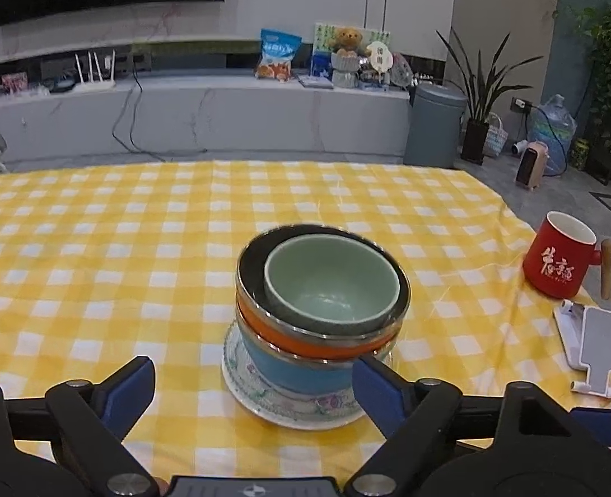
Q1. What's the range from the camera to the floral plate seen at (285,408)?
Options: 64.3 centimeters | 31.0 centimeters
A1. 31.0 centimeters

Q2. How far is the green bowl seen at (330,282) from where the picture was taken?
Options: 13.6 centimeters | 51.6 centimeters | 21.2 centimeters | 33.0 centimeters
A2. 33.0 centimeters

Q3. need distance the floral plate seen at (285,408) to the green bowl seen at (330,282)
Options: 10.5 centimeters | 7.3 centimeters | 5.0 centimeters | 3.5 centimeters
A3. 10.5 centimeters

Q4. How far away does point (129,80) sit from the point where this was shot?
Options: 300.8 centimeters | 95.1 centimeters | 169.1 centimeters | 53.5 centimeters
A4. 169.1 centimeters

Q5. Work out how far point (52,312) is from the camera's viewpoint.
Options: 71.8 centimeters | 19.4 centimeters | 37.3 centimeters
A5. 37.3 centimeters

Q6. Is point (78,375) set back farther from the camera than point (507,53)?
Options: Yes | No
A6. No

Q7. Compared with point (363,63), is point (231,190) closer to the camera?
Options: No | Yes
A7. Yes

